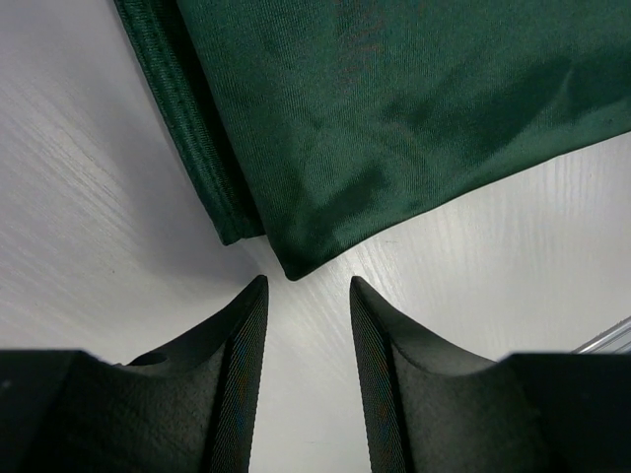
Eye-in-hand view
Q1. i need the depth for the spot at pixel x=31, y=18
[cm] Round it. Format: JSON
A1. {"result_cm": 9}

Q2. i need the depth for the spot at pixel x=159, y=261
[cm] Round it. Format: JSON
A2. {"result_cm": 13}

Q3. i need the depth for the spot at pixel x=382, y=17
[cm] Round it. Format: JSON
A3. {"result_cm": 11}

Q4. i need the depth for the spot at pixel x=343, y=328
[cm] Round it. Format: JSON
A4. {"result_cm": 19}

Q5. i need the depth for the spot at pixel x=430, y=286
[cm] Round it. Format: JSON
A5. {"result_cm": 19}

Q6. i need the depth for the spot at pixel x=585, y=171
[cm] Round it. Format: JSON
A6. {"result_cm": 18}

